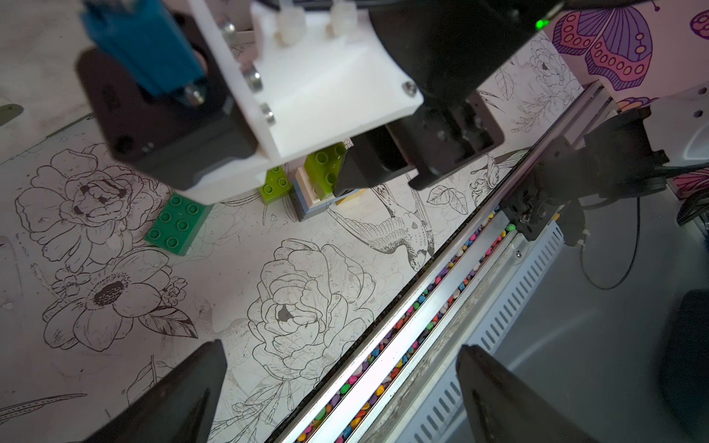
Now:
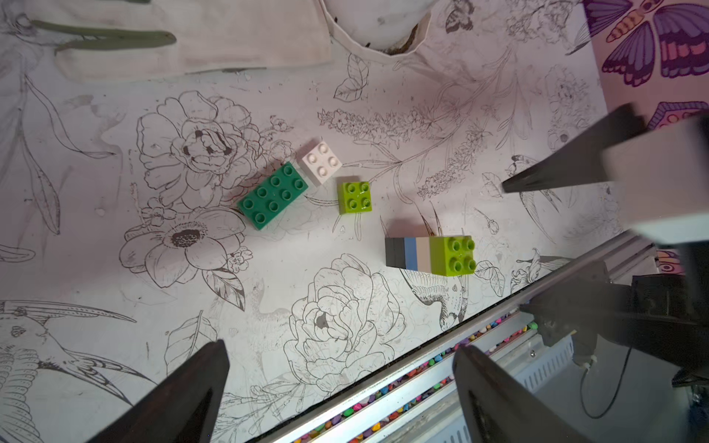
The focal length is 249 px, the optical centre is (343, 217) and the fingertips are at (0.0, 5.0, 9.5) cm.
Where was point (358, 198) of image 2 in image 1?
[273, 181]
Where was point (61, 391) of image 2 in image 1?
out of view
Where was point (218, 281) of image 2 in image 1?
[159, 321]
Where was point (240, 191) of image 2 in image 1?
[150, 226]
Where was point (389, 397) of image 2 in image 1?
[382, 356]
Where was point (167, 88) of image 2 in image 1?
[34, 159]
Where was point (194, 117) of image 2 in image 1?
[74, 175]
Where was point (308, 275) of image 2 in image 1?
[253, 276]
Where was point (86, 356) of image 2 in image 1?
out of view
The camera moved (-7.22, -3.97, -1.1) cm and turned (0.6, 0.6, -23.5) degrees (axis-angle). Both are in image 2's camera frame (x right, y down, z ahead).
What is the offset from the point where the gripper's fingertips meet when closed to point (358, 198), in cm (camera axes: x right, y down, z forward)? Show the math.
Same point in image 1: (273, 181)
Lens distortion: small
Corrected for the turn = (273, 181) rotated by (-0.6, -0.6, 23.5) degrees = (290, 158)
Shift in x = 290 - 358 = -68 px
Pixels from centre = 290 - 343 = -53 px
Depth = (focal length * move right - pixels from centre * move ahead) / shift = (249 * (-7.22) - (-53) * (-1.1)) / (-68) = (-1797.78 - 58.3) / (-68) = -1856.08 / (-68) = 27.3 cm
Right of the camera = (x - centre x) * depth / focal length = (358 - 343) * 27.3 / 249 = 1.6 cm
Down from the camera = (y - centre y) * depth / focal length = (198 - 217) * 27.3 / 249 = -2.1 cm
From the fingertips = (right, down, depth) - fingertips = (1.6, -2.1, 27.3) - (0.0, 5.0, 9.5) = (1.6, -7.1, 17.8) cm
Between the fingers? no
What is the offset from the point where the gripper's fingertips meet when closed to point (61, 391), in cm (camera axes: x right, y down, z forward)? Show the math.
Same point in image 1: out of view, so can't triangulate
Depth ≈ 18.8 cm
Right of the camera ≈ -21.4 cm
Down from the camera ≈ 12.4 cm
From the fingertips = (right, down, depth) - fingertips = (-21.4, 12.4, 18.8) - (0.0, 5.0, 9.5) = (-21.4, 7.4, 9.3) cm
Between the fingers? no
